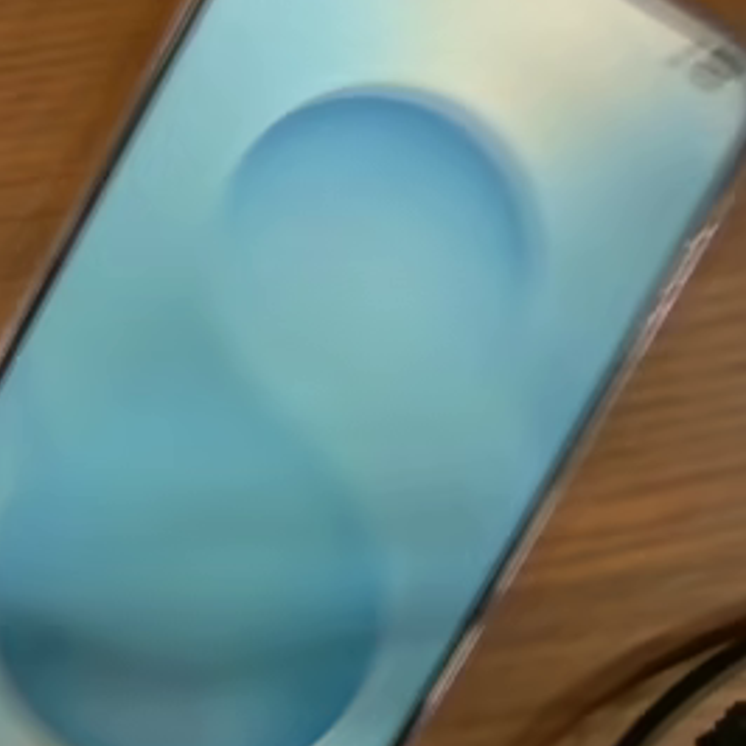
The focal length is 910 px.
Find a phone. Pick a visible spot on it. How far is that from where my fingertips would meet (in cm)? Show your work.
Where the fingertips would meet: pixel (275, 744), depth ≈ 9.5 cm
Phone: pixel (382, 239), depth ≈ 11.4 cm
Forward = object depth − fingertip depth = 11.4 − 9.5 = 1.9 cm
Right of the fingertips ≈ 1.3 cm
Down from the fingertips ≈ -5.6 cm
Distance = √(forward² + right² + down²) = √(1.9² + 1.3² + (-5.6)²) = 6.1 cm
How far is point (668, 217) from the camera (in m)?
0.12
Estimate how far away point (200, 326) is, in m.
0.11
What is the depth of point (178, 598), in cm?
11.7
